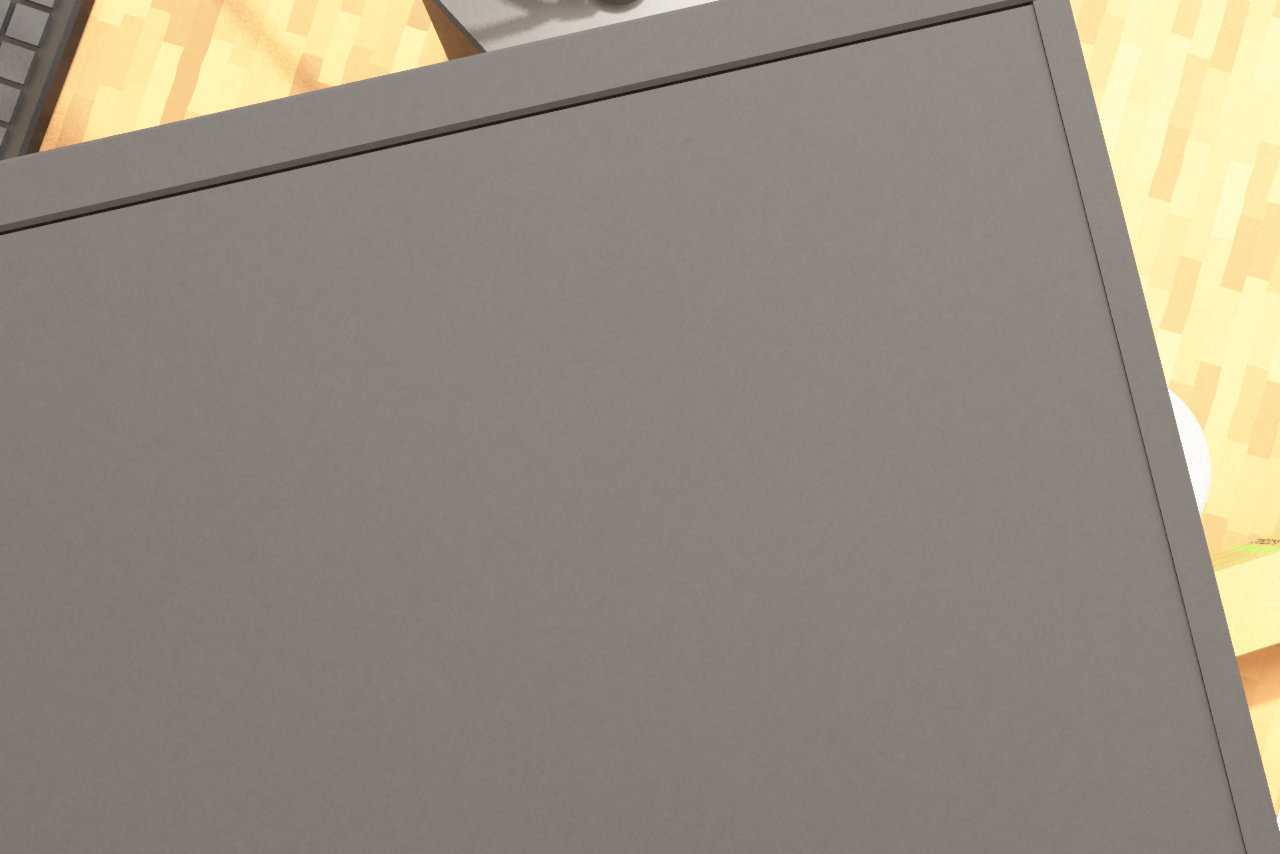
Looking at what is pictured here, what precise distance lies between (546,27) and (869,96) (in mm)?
280

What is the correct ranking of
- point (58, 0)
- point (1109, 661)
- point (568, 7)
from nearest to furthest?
1. point (1109, 661)
2. point (568, 7)
3. point (58, 0)

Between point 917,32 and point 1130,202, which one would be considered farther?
point 1130,202

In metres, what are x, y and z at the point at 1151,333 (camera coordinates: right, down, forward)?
(0.099, -0.018, 0.245)

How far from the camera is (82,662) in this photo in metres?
0.24

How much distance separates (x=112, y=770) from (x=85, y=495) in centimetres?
5.3

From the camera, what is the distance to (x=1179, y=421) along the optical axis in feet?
1.57

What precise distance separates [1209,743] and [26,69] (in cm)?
56.5

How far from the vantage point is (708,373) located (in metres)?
0.24

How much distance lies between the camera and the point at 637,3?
1.640 ft

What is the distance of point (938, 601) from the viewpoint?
242 millimetres

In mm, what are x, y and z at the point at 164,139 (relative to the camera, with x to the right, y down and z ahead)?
(-94, -57, 248)

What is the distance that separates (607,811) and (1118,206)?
0.15 meters

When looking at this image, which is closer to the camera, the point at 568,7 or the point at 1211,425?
the point at 568,7

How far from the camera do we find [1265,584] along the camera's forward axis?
537 millimetres

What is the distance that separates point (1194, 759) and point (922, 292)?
103mm

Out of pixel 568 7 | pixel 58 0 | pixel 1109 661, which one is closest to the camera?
pixel 1109 661

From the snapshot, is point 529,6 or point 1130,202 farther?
point 1130,202

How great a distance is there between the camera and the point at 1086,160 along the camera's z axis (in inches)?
9.72

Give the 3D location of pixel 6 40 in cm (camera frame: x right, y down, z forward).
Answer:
(-29.4, -17.9, 58.5)

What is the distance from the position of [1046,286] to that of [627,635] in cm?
10.6

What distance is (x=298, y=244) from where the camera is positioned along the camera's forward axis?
0.25 m

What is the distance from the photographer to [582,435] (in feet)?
0.80
